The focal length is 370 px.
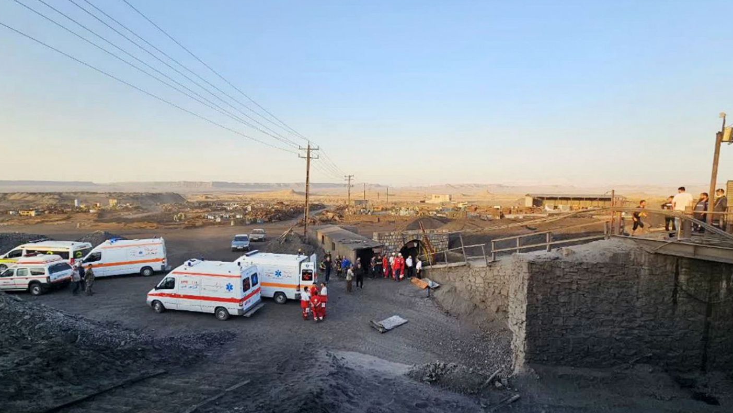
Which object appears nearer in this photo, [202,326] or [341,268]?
[202,326]

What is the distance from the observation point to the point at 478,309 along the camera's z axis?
55.9 ft

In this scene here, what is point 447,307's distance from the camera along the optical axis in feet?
59.4

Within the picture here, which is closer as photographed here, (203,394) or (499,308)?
(203,394)

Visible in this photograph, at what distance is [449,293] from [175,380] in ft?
42.0

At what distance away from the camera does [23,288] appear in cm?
1842

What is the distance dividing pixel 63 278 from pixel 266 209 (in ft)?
179

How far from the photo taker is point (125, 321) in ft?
49.1

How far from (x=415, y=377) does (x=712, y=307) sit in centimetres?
902

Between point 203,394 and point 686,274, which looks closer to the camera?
point 203,394

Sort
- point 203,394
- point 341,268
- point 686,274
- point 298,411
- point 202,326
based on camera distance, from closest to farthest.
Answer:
1. point 298,411
2. point 203,394
3. point 686,274
4. point 202,326
5. point 341,268

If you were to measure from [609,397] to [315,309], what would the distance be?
10476 mm

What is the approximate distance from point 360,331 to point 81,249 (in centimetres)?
2000

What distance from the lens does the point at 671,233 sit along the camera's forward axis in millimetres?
11968

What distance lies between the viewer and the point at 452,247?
88.5 ft

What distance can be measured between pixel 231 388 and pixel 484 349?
930 centimetres

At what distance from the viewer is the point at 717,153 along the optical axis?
11368 millimetres

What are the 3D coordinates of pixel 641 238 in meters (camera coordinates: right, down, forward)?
(8.41, 0.99, 11.28)

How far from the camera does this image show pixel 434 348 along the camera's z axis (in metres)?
14.1

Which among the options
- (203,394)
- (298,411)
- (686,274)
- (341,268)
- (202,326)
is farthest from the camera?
(341,268)

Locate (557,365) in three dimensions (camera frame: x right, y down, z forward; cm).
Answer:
(603, 502, 1161)

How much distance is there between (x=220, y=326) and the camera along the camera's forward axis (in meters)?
14.8

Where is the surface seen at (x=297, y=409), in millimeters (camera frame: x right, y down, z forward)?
(-1374, 4075, 7442)
